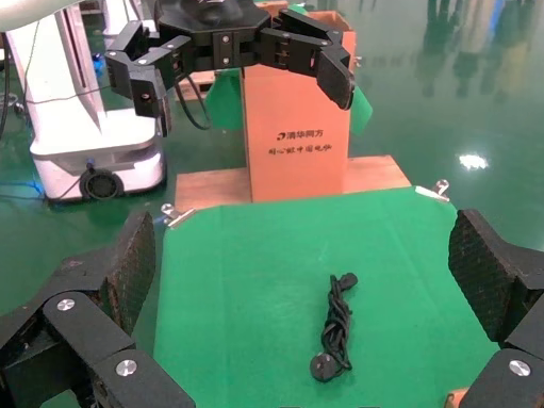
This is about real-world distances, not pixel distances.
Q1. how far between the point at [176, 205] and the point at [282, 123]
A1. It comes to 711 mm.

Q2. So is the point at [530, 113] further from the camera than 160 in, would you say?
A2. no

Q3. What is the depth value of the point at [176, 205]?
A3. It's about 2214 mm away.

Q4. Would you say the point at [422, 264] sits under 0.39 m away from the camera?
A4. no

